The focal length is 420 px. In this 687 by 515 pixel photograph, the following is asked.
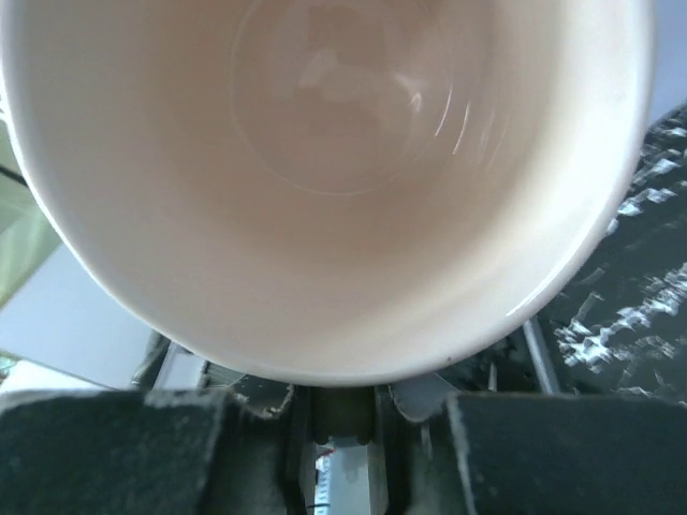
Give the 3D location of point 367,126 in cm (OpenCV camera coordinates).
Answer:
(0.6, -4.2, 13.1)

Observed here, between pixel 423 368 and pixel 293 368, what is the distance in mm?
25

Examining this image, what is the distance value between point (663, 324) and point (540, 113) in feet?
1.417

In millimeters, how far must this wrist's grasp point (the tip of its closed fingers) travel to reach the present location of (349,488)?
668

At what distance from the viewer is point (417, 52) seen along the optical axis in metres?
0.122

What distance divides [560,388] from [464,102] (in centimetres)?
45.7

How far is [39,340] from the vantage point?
81.58 inches

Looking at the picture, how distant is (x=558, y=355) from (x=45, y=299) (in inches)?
98.66

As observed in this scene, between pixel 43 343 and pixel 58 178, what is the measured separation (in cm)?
251.7

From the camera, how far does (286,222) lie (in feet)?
0.389

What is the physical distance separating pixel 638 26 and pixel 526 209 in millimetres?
37

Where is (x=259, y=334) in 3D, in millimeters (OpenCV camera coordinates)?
(-17, 14, 83)

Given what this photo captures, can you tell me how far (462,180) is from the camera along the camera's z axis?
0.113m

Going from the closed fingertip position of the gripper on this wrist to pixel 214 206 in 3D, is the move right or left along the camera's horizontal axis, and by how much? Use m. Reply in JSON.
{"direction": "left", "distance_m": 0.032}

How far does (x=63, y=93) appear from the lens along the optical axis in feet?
0.251

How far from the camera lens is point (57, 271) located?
7.528ft

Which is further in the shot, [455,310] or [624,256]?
[624,256]

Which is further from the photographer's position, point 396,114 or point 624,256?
point 624,256

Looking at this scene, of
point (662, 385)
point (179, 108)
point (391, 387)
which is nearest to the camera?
point (391, 387)

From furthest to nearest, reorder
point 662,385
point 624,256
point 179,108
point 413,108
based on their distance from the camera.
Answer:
1. point 624,256
2. point 662,385
3. point 413,108
4. point 179,108

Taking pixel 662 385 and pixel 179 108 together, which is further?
pixel 662 385

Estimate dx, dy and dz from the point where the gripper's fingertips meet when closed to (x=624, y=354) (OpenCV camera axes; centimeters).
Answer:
(29.1, 7.7, 28.5)

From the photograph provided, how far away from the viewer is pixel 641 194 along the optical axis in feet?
1.660

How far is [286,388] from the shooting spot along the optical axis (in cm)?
8.0

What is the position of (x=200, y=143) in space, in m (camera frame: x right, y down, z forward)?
(-0.039, -0.031, 0.109)

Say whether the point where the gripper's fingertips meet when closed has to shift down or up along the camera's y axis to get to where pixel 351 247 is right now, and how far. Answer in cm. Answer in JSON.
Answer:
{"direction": "up", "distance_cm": 2.3}

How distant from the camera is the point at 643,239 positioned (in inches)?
18.75
